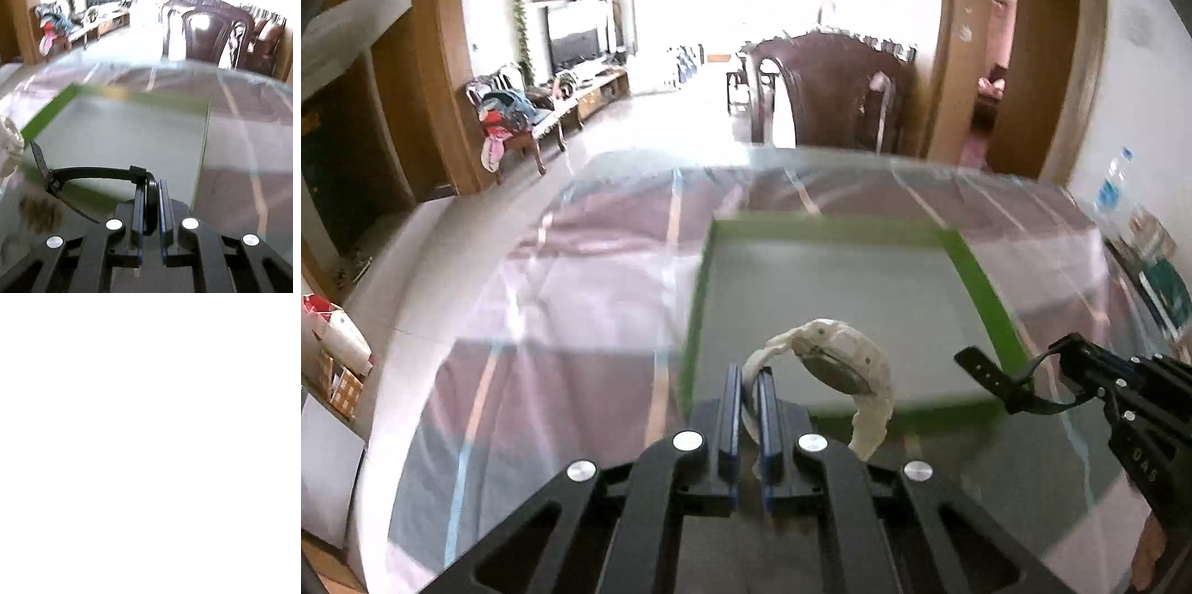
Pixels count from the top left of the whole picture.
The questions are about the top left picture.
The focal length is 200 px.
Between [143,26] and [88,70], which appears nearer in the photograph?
[88,70]

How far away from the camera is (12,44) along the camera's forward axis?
270.7cm

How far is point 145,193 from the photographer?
113 millimetres

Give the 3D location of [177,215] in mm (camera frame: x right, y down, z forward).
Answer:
(15, 33, 88)

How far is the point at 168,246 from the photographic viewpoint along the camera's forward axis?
7.1 centimetres

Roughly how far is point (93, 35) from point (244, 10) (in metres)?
3.37

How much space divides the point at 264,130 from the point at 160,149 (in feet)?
0.78

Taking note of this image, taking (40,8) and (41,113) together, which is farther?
(40,8)

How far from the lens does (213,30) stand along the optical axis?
76.5 cm

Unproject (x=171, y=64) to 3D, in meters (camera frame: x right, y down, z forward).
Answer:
(0.080, -0.271, 0.604)

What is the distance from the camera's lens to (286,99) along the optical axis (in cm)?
46.5

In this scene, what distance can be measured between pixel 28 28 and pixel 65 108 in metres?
3.13

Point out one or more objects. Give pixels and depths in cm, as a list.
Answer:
- seemingly slim black watch (91, 173): 14.3 cm

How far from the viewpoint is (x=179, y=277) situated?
0.20 meters

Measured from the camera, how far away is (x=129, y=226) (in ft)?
0.27

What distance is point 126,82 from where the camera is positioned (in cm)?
51.1

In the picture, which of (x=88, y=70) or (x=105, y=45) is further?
(x=105, y=45)

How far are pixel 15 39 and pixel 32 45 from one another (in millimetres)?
664
